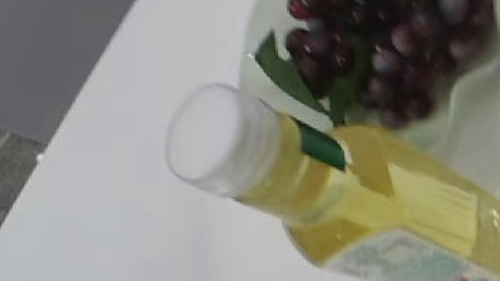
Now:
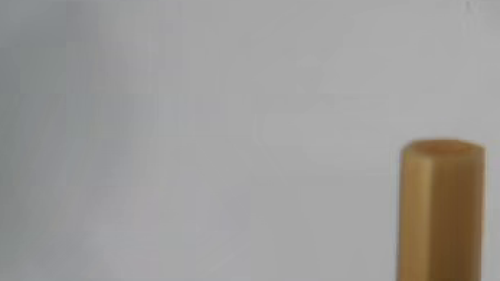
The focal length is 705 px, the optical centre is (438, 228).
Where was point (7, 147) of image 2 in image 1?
out of view
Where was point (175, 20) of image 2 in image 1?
out of view
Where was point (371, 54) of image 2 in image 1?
out of view
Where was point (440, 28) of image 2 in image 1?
out of view
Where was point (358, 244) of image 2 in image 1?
out of view
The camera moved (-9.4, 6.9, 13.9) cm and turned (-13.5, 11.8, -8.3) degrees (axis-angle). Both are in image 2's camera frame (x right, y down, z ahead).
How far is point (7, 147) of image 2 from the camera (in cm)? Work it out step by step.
Match in image 1: out of view, so can't triangulate
Depth: about 33.9 cm
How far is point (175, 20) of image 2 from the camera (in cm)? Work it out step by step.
Match in image 1: out of view, so can't triangulate
Depth: about 30.8 cm
